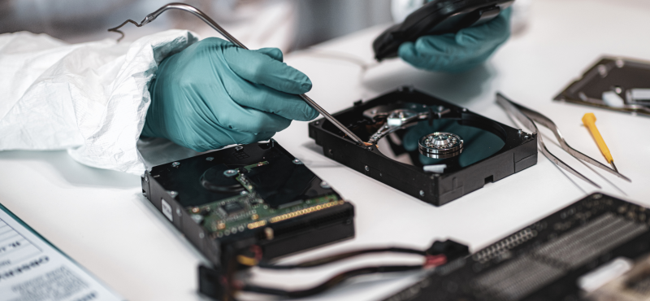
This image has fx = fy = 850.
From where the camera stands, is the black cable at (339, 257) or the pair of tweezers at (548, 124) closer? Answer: black cable
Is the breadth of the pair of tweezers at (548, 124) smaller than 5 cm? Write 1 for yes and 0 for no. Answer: 1
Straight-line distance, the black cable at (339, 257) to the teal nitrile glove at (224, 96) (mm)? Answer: 170
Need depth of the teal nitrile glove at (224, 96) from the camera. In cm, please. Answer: 61.4
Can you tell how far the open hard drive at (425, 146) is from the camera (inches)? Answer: 24.6
